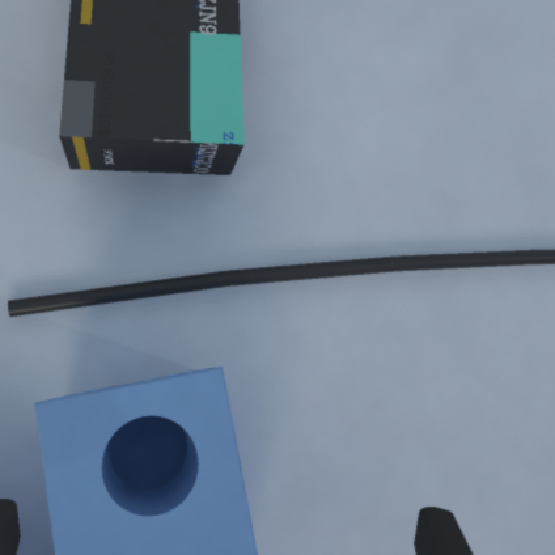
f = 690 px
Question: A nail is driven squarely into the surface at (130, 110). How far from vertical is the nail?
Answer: 12 degrees

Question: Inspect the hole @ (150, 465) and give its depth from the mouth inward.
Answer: 36 millimeters

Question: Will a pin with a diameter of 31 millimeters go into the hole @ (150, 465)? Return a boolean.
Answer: False

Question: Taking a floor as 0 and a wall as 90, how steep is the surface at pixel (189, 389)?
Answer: 0 degrees

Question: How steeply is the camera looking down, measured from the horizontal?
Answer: 76 degrees

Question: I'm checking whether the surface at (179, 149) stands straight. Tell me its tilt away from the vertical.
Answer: 0 degrees

